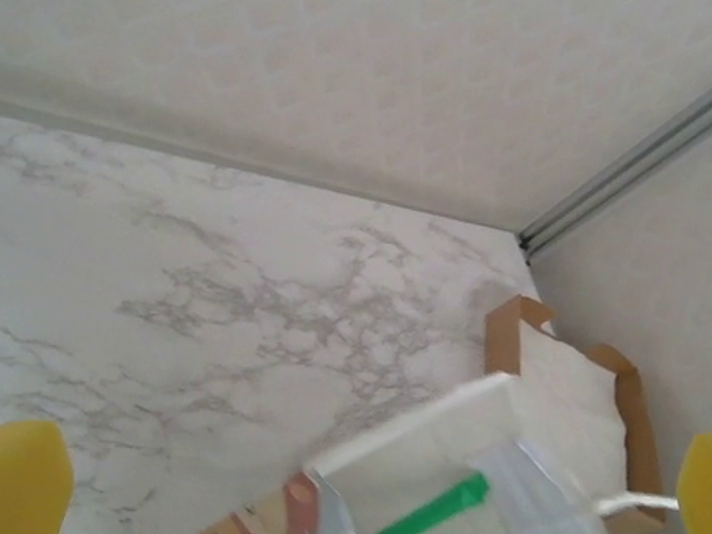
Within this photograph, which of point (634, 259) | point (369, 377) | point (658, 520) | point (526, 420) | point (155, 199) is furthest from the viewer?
point (634, 259)

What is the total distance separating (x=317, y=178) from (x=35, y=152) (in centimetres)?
29.8

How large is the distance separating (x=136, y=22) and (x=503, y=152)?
437mm

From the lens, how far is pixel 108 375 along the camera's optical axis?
1.428 ft

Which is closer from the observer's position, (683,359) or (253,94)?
(253,94)

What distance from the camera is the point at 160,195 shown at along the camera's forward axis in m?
0.545

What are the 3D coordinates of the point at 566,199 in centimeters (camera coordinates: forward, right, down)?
(86.3, 29.9, -9.7)

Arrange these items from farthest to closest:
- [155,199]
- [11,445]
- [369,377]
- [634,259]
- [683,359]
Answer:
[634,259] → [683,359] → [369,377] → [155,199] → [11,445]

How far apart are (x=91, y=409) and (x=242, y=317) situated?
0.149m

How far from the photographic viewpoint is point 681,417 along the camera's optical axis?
72.4 centimetres

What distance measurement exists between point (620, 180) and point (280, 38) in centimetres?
51.2

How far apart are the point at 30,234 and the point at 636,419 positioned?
0.674 metres

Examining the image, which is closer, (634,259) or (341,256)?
(341,256)

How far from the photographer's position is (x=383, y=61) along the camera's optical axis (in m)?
0.566

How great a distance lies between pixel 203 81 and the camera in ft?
1.789

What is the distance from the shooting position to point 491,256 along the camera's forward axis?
2.647ft

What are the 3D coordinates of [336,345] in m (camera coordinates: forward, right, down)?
(0.571, -0.018, 0.073)

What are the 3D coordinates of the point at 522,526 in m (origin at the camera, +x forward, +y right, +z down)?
(0.266, 0.073, 0.114)

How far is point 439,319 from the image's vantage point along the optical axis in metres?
0.678

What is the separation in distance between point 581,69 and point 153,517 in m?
0.573

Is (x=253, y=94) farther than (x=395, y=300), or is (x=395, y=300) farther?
(x=395, y=300)

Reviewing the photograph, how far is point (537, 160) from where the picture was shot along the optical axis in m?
0.765

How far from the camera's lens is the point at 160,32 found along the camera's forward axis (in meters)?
0.491
